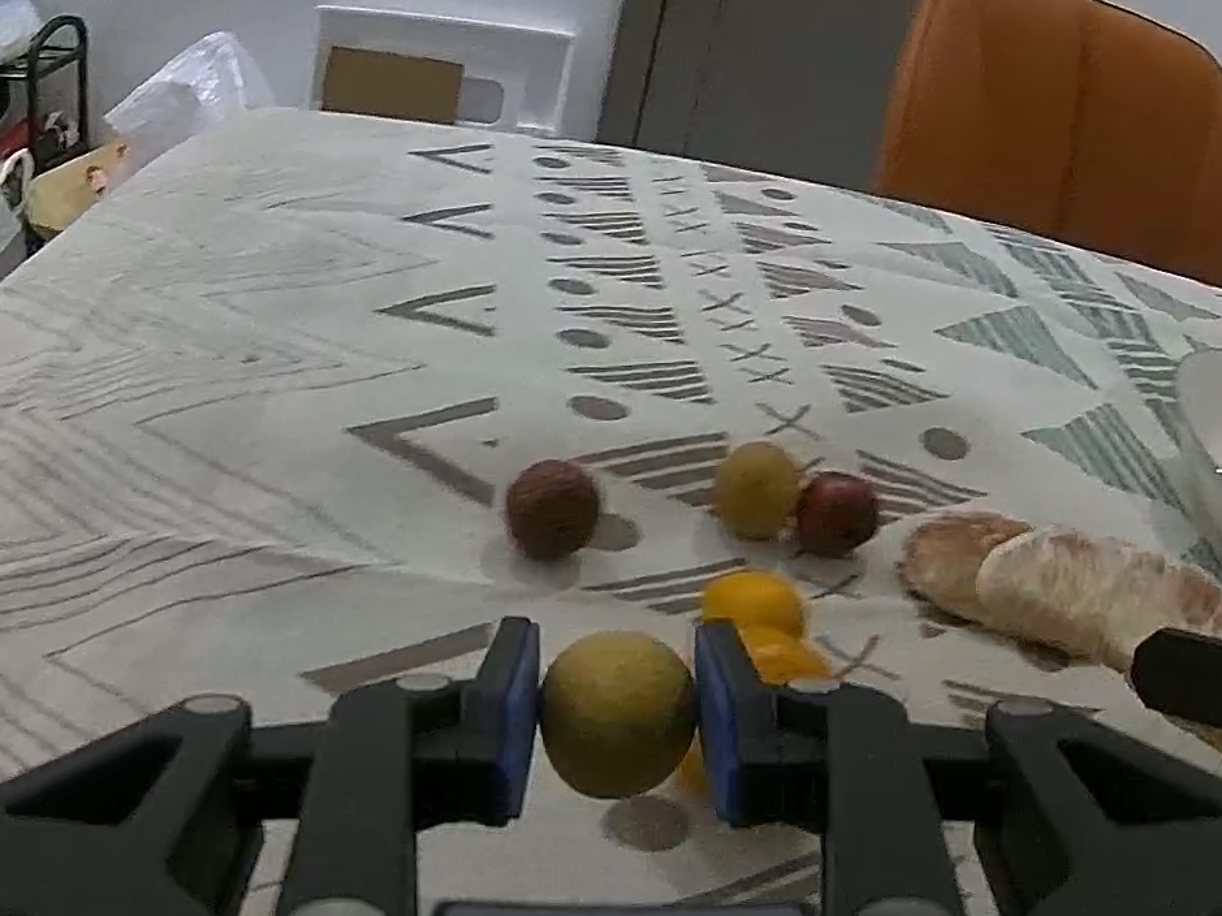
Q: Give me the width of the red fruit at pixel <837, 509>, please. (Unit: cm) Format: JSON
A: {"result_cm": 2.5}
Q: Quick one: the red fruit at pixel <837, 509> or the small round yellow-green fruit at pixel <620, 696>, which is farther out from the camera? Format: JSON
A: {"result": "red fruit"}
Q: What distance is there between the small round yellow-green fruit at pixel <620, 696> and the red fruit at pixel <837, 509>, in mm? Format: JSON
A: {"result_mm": 156}
